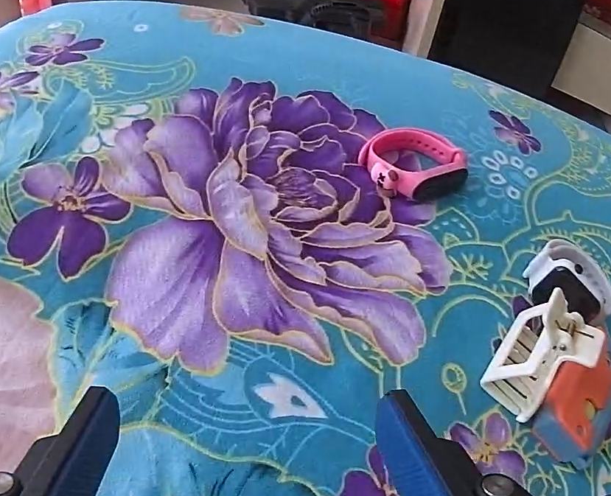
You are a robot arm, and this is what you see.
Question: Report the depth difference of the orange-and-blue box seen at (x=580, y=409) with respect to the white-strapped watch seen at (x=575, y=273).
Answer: Around -3.4 centimetres.

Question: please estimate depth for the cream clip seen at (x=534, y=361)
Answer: Around 17.1 centimetres.

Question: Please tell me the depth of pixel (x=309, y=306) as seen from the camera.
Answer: Around 20.1 centimetres.

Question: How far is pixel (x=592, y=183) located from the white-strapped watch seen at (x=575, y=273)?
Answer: Around 14.2 centimetres.

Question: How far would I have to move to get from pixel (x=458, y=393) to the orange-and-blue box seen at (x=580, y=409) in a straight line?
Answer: Around 6.2 centimetres.

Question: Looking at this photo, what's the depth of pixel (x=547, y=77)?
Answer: Around 109.8 centimetres.

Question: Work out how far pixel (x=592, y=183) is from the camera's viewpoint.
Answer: Around 29.9 centimetres.

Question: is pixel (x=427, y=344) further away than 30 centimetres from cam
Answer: Nope.

